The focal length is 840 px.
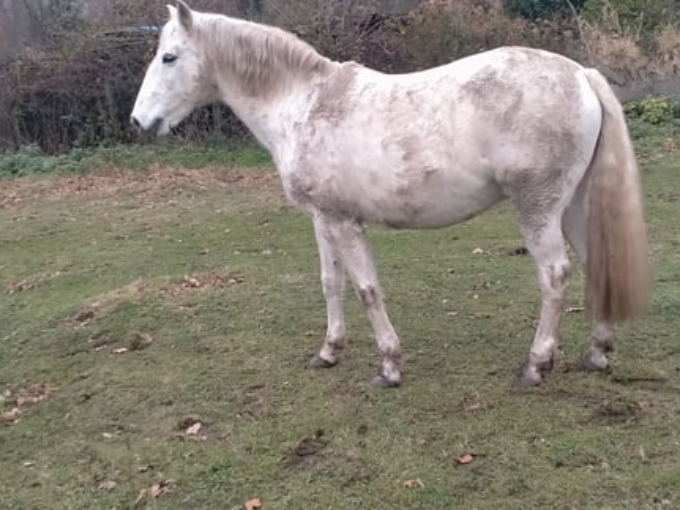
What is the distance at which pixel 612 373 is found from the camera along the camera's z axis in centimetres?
424

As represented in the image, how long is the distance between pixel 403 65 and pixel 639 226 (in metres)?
10.8

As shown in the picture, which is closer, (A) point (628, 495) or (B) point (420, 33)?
(A) point (628, 495)

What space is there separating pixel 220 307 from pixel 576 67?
311 centimetres

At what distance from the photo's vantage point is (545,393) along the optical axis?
13.4ft

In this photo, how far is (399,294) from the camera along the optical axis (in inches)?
236

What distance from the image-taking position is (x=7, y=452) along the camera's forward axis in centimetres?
408

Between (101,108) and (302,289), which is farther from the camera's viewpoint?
(101,108)

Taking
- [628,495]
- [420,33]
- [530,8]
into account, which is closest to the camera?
[628,495]

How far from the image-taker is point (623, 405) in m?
3.84

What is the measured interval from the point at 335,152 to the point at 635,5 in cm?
1599

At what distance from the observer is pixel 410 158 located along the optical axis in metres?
3.98

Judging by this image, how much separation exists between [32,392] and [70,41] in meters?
11.8

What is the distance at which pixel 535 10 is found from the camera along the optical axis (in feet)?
78.6

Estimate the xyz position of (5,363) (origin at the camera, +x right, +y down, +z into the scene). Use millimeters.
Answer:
(-2063, 663, 5350)

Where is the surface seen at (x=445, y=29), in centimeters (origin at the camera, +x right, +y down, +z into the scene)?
(185, -395, 1428)

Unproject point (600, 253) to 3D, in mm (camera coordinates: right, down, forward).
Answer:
(1278, -9, 4051)

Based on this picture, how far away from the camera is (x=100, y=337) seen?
5628mm

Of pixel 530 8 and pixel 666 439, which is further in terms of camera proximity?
pixel 530 8

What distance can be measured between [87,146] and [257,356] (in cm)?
1132

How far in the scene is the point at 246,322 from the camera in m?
5.59

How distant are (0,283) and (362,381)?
4.41 m

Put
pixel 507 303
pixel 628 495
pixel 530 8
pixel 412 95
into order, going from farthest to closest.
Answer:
pixel 530 8, pixel 507 303, pixel 412 95, pixel 628 495
